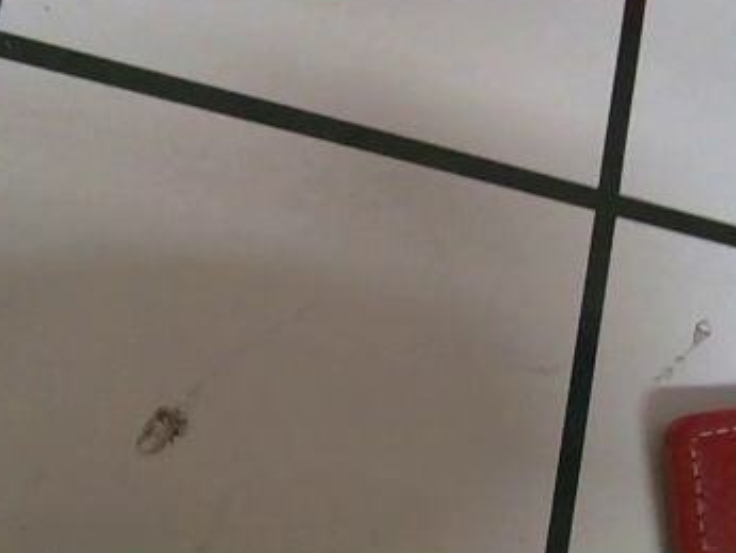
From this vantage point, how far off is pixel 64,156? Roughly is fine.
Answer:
roughly 12 centimeters
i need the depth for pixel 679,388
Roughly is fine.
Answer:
roughly 14 centimeters
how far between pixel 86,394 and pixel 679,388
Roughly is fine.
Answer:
roughly 9 centimeters
